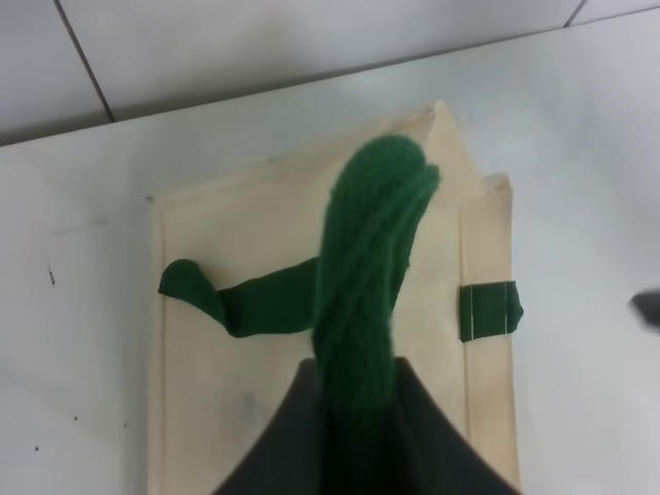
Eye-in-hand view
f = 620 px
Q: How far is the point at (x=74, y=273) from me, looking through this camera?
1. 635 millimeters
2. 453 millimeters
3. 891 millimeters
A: 2
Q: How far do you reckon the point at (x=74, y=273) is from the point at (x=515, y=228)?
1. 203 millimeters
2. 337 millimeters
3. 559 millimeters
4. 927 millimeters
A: 2
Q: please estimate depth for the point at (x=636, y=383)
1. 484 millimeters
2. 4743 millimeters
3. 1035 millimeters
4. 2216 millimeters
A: 1
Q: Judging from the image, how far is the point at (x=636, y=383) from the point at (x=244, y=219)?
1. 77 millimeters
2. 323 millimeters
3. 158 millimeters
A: 2
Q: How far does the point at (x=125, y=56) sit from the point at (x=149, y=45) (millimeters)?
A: 20 millimeters
